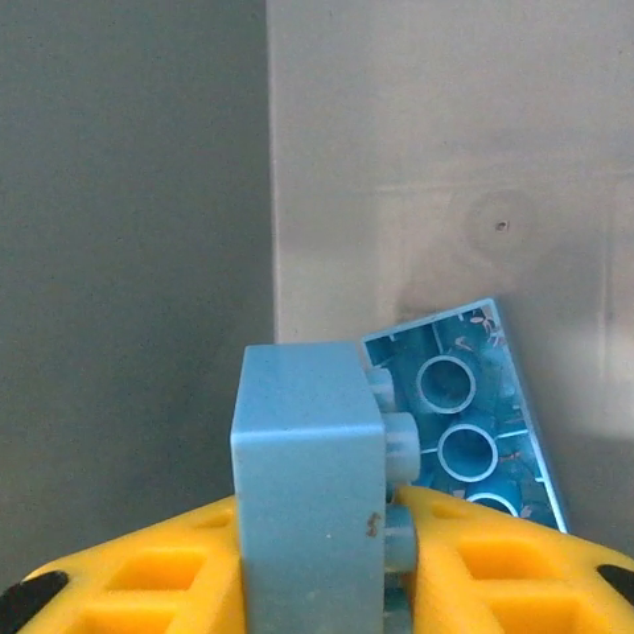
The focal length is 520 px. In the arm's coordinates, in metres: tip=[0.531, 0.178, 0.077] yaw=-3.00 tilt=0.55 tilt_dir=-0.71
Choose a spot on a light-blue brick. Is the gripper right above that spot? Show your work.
Light-blue brick: pixel (303, 464)
Going straight down, the gripper lands at: (331, 512)
Gap right in the image ≈ 0.009 m (measured parallel to the ground, though from here the point appears left of the landing spot)
Gap up in the image ≈ 0.018 m
Image right, in the arm's axes = (cos(yaw), sin(yaw)) = (cos(-3.00), sin(-3.00)) = (-0.990, -0.141)
Image up, in the arm's axes = (-sin(yaw), cos(yaw)) = (0.141, -0.990)
Move = gap right · image right + gap up · image up = 0.009 · (-0.990, -0.141) + 0.018 · (0.141, -0.990) = (-0.006, -0.019) m
Target = tip + move = (0.531, 0.178) + (-0.006, -0.019) = (0.525, 0.159) m
Distance to move = √((-0.006)² + (-0.019)²) = 0.01992 m
Lined up (within 0.02 m)? 0.01992 < 0.02, so yes
